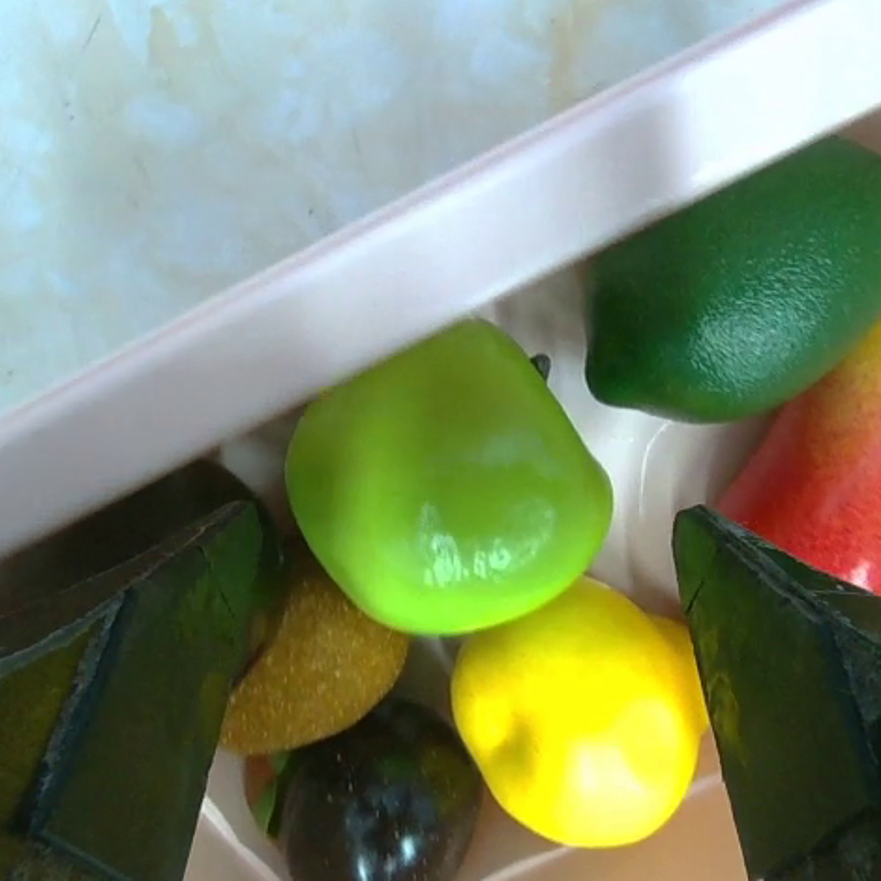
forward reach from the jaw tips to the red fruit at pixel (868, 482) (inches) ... 1.0
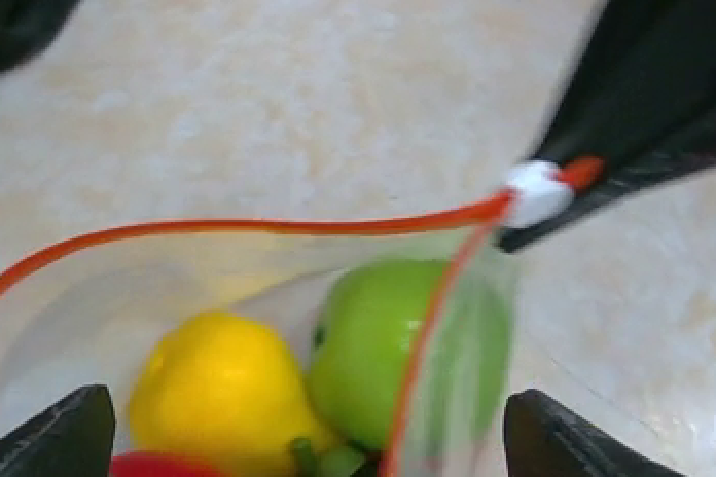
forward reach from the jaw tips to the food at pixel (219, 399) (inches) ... 3.3
